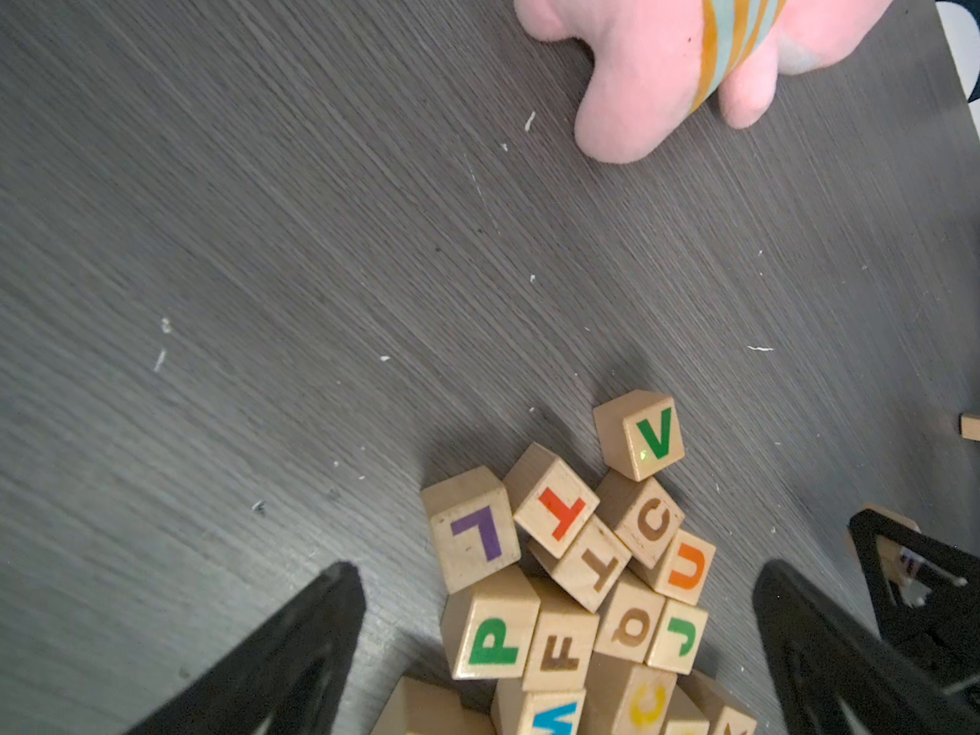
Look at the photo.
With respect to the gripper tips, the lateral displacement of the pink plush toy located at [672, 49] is 46 millimetres to the right.
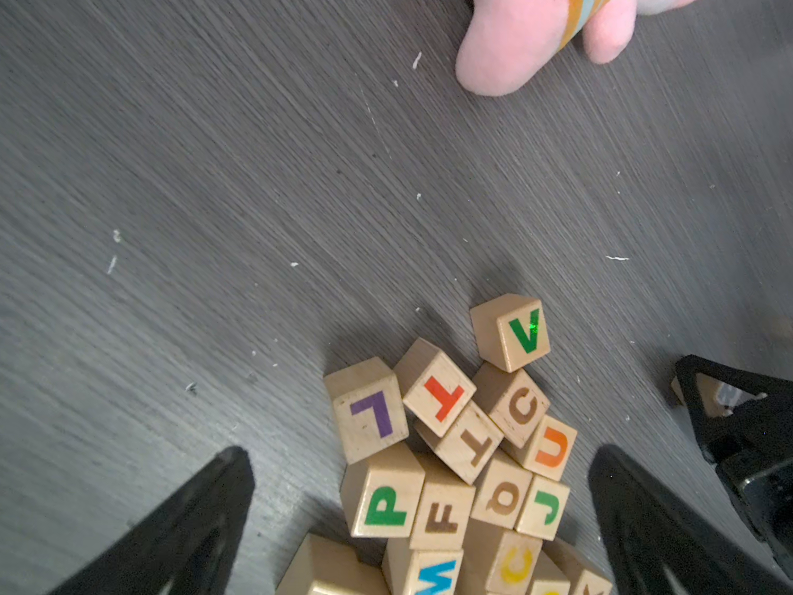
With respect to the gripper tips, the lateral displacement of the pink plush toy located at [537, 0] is 54 millimetres to the right.
